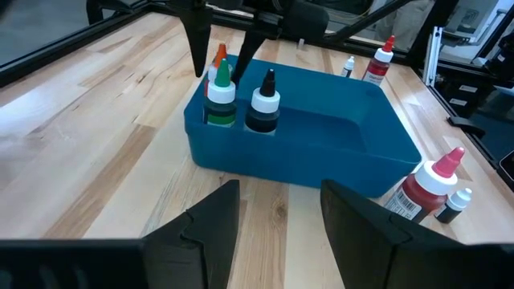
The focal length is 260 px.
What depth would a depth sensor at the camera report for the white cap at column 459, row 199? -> About 27.8 cm.
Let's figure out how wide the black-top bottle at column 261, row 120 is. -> About 2.7 cm.
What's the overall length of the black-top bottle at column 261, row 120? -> About 6.2 cm.
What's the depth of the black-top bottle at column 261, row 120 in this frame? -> About 25.6 cm.
